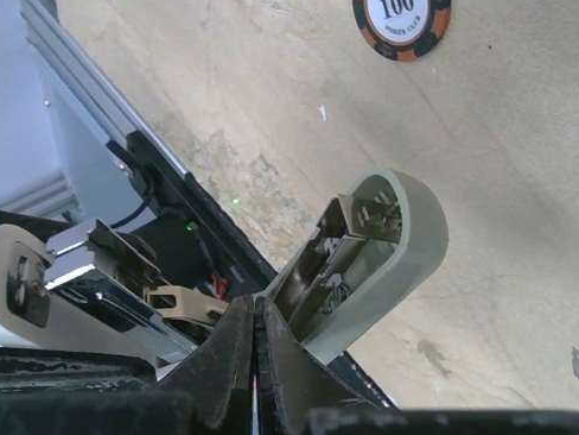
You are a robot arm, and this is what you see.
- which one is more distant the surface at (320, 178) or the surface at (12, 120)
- The surface at (12, 120)
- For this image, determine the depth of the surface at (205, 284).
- 40.0 cm
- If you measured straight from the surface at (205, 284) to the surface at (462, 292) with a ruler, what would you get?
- 22.3 cm
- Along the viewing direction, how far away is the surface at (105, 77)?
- 42.0 cm
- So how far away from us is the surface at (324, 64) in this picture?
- 22.7 cm
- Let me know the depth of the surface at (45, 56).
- 49.9 cm
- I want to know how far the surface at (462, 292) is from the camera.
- 22.8 cm
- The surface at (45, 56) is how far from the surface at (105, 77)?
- 12.7 cm
